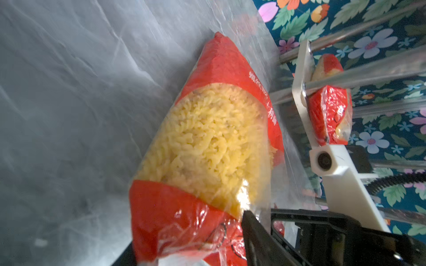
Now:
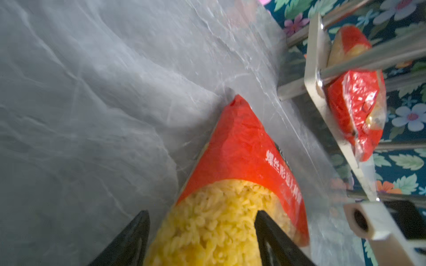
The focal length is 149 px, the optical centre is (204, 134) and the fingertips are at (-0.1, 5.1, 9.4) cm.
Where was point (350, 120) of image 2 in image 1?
[324, 127]
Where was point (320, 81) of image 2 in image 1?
[304, 92]
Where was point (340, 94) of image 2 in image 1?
[318, 104]
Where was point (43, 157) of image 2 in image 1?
[87, 94]
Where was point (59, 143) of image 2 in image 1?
[100, 87]
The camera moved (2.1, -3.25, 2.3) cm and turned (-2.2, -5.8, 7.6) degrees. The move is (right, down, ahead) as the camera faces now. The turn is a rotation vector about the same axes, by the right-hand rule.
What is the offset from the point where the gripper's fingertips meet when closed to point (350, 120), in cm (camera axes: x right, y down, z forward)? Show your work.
Match in image 1: (324, 127)
Lens distortion: small
Without the rotation = (324, 127) rotated by (2.2, 5.8, -7.6) degrees = (349, 102)
Disparity in y = 102 - 120 = -18 px
Pixels from centre = 102 - 134 = -32 px
Depth = (focal length * move down - pixels from centre * move ahead) / disparity = (149 * (-3.25) - (-32) * 2.3) / (-18) = (-484.25 - (-73.6)) / (-18) = -410.65 / (-18) = 22.8 cm
Right of the camera: about 22.5 cm
Down from the camera: about -2.0 cm
From the fingertips = (right, down, depth) - fingertips = (22.5, -2.0, 22.8) - (-0.1, 5.1, 9.4) = (22.6, -7.1, 13.4) cm
Would the fingertips close on that exact spot? no
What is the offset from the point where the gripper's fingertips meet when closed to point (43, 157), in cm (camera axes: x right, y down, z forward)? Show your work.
Match in image 1: (87, 94)
Lens distortion: small
Without the rotation = (87, 94) rotated by (2.2, 5.8, -7.6) degrees = (105, 105)
Disparity in x = 105 - 43 = 62 px
Pixels from centre = 105 - 204 = -99 px
Depth = (focal length * move right - pixels from centre * move ahead) / disparity = (149 * 2.1 - (-99) * 2.3) / 62 = (312.9 - (-227.7)) / 62 = 540.6 / 62 = 8.7 cm
Right of the camera: about -9.5 cm
Down from the camera: about 1.2 cm
From the fingertips = (right, down, depth) - fingertips = (-9.5, 1.2, 8.7) - (-0.1, 5.1, 9.4) = (-9.4, -3.9, -0.7) cm
Would the fingertips close on that exact spot? no
